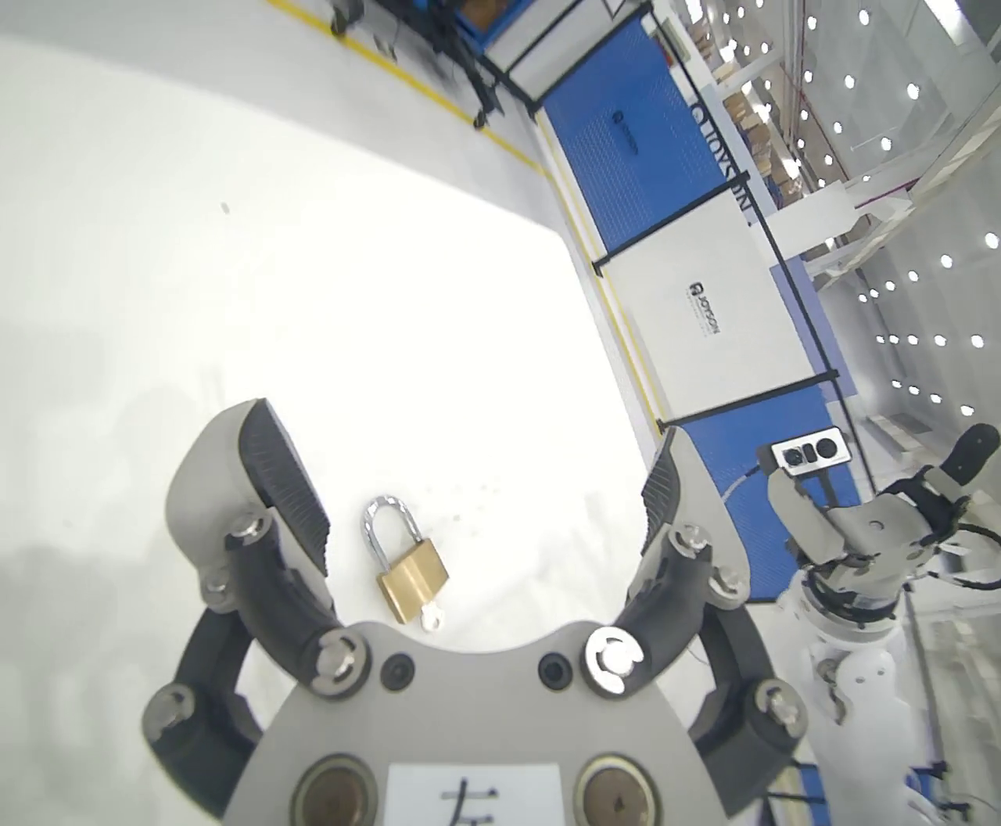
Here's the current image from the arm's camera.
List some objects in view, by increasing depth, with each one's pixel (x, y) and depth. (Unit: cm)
brass padlock: [410, 586], 23.4 cm
white partition panel: [580, 30], 219.6 cm
blue partition panel: [636, 153], 239.4 cm
white partition panel: [702, 301], 242.4 cm
blue partition panel: [727, 443], 257.3 cm

